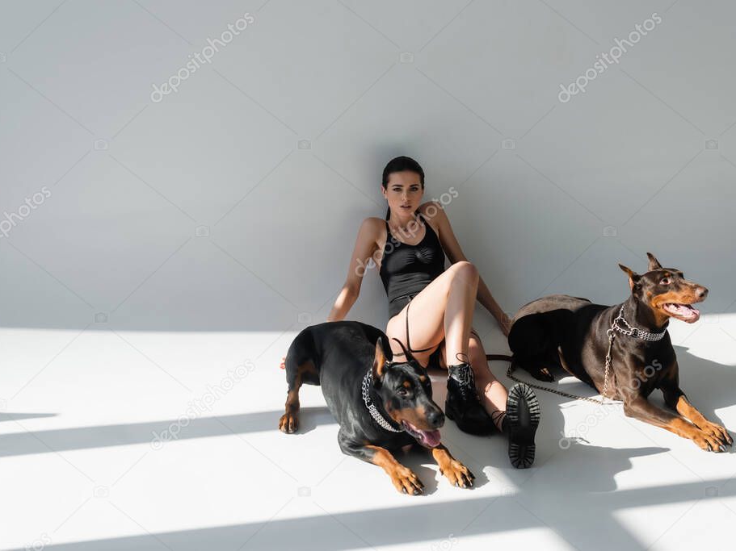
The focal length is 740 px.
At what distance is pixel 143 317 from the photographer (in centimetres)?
398

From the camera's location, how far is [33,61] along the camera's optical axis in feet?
12.3

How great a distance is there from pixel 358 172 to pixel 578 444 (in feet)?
6.06

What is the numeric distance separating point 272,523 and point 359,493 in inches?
12.7

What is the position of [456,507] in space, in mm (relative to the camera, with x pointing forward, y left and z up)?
(2500, -296, -779)

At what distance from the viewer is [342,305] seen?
11.6 ft

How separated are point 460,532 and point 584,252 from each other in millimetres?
2275

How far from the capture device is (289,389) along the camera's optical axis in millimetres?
3074

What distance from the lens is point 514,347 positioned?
11.2ft

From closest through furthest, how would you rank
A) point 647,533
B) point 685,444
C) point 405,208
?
1. point 647,533
2. point 685,444
3. point 405,208

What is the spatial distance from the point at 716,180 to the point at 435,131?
1652mm

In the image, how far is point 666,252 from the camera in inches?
168

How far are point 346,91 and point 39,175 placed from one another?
66.4 inches

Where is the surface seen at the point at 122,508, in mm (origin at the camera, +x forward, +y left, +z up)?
(2562, 848, -806)

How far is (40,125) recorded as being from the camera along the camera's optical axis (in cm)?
385

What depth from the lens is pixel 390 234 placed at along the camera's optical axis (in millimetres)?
3761

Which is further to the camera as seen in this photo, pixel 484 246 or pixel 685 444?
pixel 484 246

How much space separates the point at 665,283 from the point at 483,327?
4.31 ft

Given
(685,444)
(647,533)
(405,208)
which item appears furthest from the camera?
(405,208)

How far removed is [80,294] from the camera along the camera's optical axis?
4.06 m

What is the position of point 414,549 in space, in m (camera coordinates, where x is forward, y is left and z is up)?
(2.30, -0.14, -0.85)

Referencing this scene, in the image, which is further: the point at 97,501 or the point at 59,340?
the point at 59,340

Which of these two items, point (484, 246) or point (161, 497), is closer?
point (161, 497)
